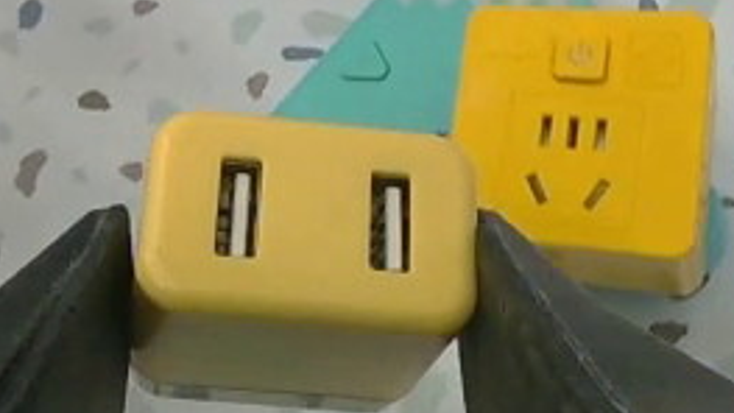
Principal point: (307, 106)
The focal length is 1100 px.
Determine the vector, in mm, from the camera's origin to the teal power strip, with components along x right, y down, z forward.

25, -10, 342

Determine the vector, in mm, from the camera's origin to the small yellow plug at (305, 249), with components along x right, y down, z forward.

0, 16, 124

